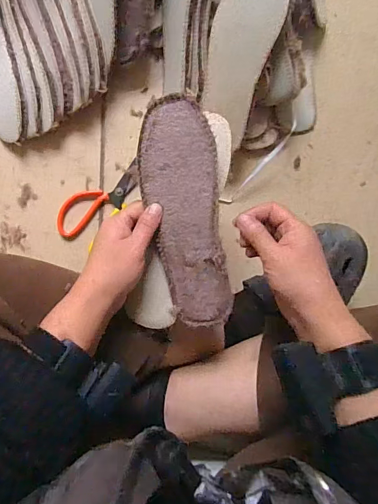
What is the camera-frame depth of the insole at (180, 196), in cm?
40.1
